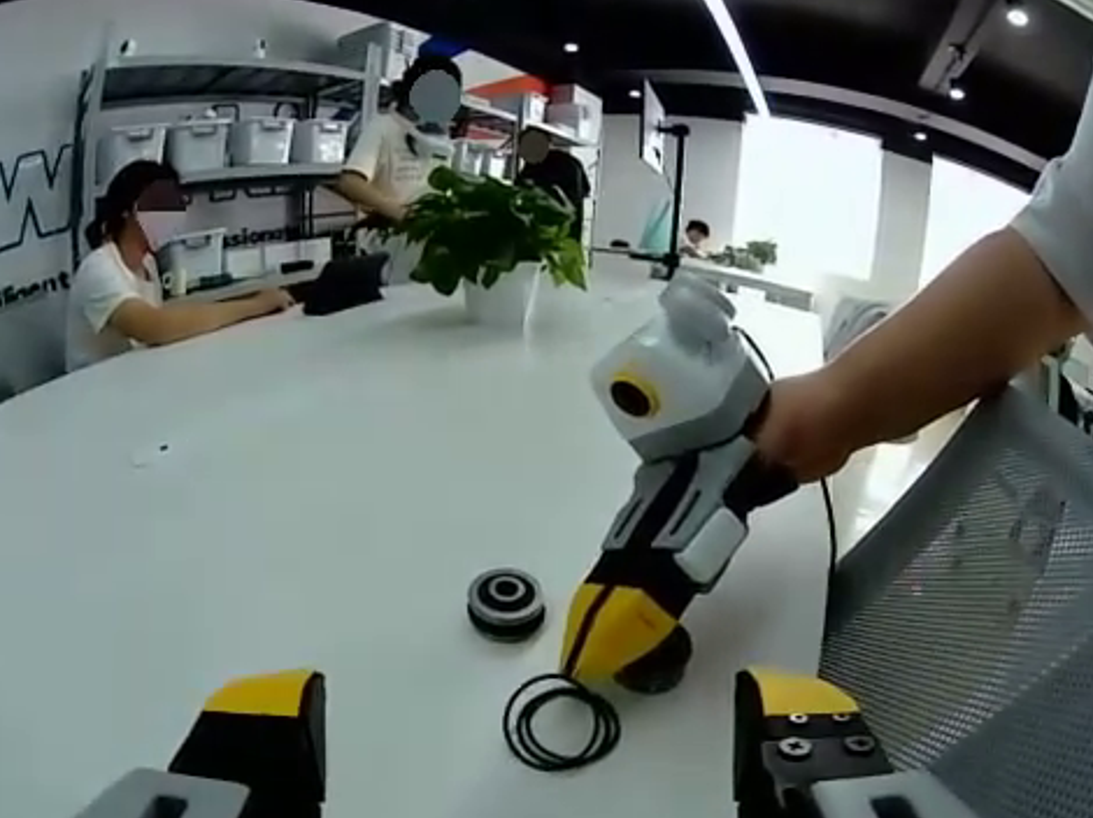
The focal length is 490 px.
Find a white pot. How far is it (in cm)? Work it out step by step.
Pixel: (503, 305)
Edge pixels: (466, 285), (532, 298)
Size in pixels = √((532 − 466)² + (298 − 285)²) = 67 px
True size ≈ 12.8 cm
Distance = focal length × true size ÷ size in pixels = 490 × 12.8 ÷ 67 = 93.6 cm
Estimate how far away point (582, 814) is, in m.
0.166
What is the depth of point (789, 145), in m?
3.983
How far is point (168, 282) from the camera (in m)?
1.586
